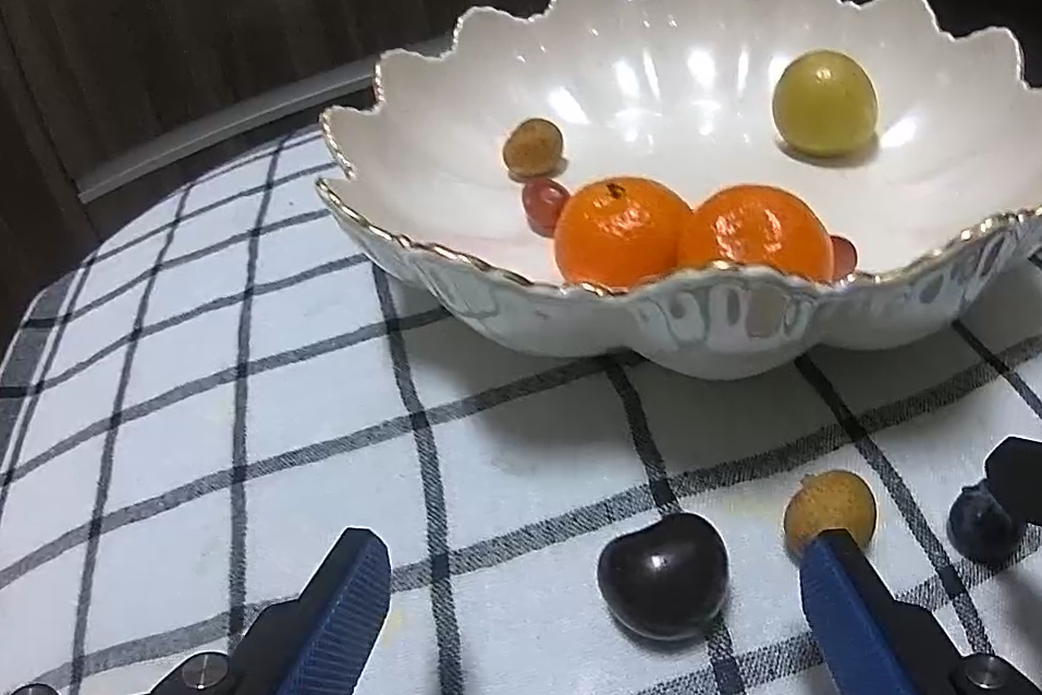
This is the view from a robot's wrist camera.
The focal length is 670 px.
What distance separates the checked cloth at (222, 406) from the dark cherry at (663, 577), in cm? approx. 17.0 cm
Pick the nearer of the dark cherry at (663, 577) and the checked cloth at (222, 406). the dark cherry
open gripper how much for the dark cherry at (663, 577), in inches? approx. 1.1 in
